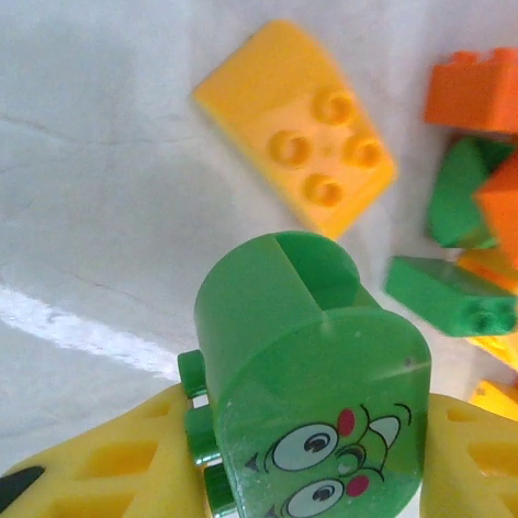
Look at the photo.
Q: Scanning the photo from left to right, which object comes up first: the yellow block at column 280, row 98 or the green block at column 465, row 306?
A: the yellow block
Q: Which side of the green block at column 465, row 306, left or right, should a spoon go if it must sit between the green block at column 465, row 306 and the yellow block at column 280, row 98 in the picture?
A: left
